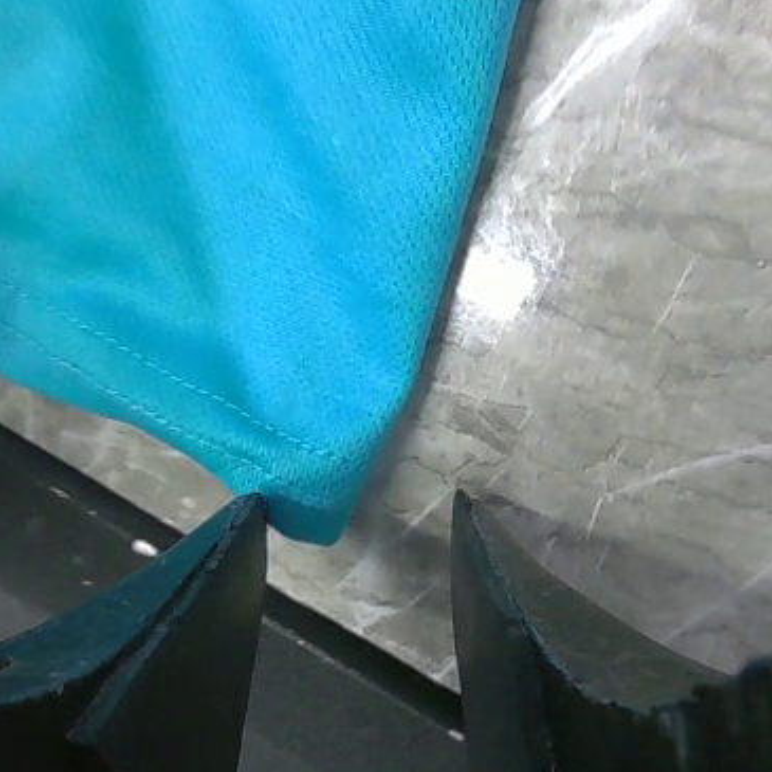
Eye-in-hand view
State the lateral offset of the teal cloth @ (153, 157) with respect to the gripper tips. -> Should be 37mm left.
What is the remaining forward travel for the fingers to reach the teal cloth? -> 51mm or so.
